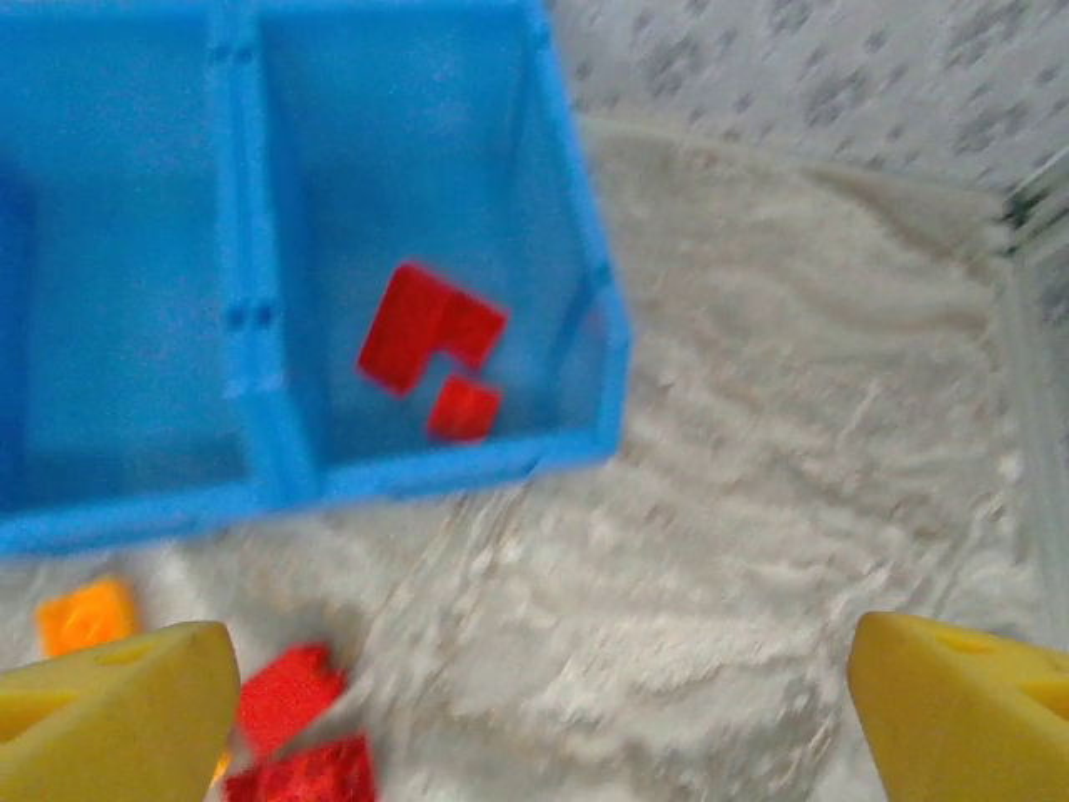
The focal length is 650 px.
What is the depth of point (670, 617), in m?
0.35
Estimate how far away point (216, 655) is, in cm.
8.9
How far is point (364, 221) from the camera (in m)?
0.40
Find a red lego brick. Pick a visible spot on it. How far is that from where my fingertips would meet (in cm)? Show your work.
Where the fingertips would meet: at (544, 648), depth ≈ 9.3 cm
Red lego brick: at (298, 685), depth ≈ 28.7 cm
Ahead = object depth - fingertip depth = 28.7 - 9.3 = 19.4 cm
Right of the fingertips ≈ -10.7 cm
Down from the fingertips ≈ 9.1 cm
Straight-line distance = √(ahead² + right² + down²) = √(19.4² + (-10.7)² + 9.1²) = 24.0 cm
